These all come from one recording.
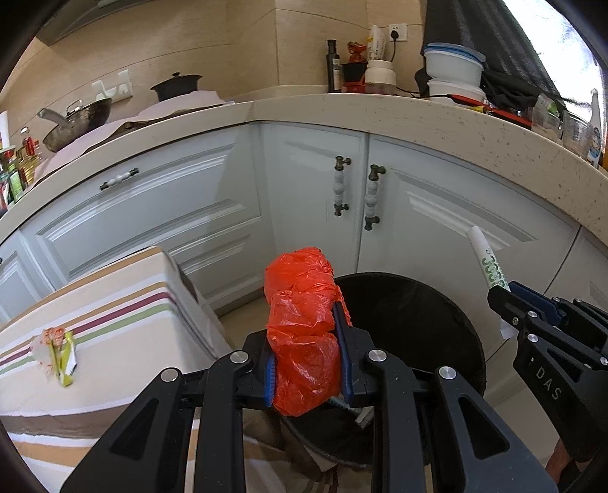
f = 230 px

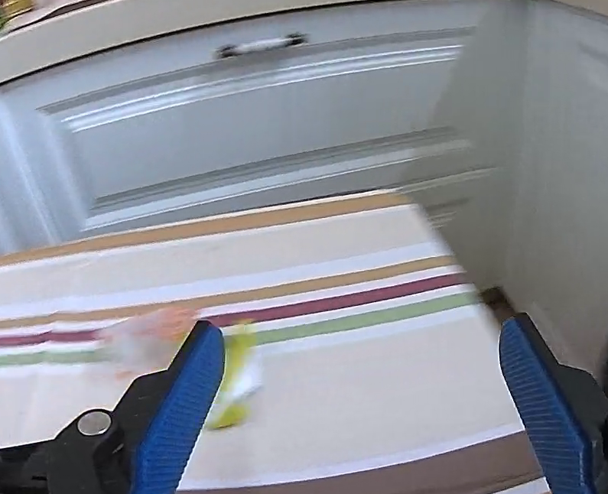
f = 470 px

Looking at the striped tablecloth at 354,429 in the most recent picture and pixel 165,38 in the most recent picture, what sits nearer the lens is the striped tablecloth at 354,429 in the most recent picture.
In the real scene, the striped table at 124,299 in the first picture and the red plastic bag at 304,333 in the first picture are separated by 0.26 m, point to point.
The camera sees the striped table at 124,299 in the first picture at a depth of 0.22 m.
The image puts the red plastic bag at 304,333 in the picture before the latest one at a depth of 0.09 m.
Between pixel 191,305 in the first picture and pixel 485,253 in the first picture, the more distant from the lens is pixel 191,305 in the first picture.
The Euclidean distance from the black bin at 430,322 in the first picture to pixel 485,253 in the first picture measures 0.20 m.
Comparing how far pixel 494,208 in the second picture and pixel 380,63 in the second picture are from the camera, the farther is pixel 494,208 in the second picture.
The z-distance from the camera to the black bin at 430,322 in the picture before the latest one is 0.31 m.
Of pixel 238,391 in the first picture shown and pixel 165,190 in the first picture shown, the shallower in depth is pixel 238,391 in the first picture shown.
